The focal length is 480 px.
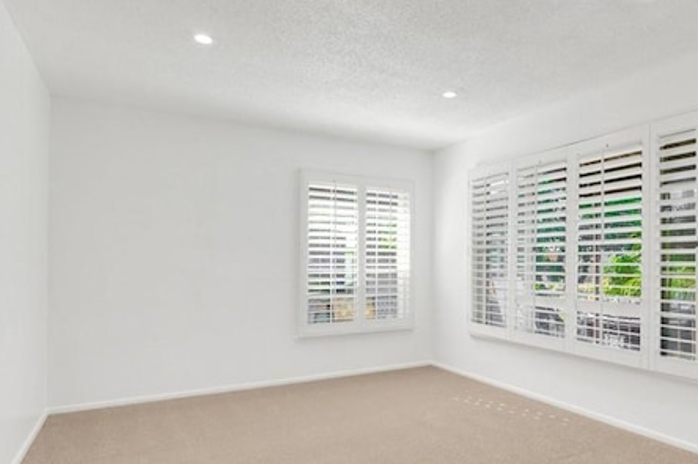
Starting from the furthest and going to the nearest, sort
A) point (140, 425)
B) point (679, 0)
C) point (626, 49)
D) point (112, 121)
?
point (112, 121)
point (140, 425)
point (626, 49)
point (679, 0)

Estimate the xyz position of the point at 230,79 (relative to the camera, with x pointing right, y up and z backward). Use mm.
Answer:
(-855, 1109, -3719)

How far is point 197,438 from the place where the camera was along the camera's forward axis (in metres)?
3.36

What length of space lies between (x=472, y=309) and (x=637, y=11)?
10.1 ft

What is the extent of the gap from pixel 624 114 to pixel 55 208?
455 centimetres

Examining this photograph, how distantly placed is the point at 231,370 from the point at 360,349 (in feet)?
4.53

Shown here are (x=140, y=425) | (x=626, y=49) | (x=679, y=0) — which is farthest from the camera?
(x=140, y=425)

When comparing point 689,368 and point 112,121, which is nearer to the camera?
point 689,368

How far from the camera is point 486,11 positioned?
2622 mm

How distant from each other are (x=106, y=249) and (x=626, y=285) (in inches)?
166

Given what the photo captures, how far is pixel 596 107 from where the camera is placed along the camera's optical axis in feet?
12.0

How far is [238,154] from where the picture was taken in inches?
189

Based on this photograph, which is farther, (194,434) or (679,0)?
(194,434)

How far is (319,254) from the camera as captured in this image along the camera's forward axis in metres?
4.96

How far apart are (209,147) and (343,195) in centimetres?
138

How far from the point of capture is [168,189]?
4514 mm

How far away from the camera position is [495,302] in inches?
180

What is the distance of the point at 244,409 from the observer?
3980 millimetres

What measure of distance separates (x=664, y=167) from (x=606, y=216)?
0.53 metres

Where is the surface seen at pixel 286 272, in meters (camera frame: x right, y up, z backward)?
(-0.61, -0.43, -4.89)

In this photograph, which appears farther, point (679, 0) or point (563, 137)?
point (563, 137)

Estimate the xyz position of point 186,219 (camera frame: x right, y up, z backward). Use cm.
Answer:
(-147, 10, -455)

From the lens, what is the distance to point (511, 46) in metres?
3.01
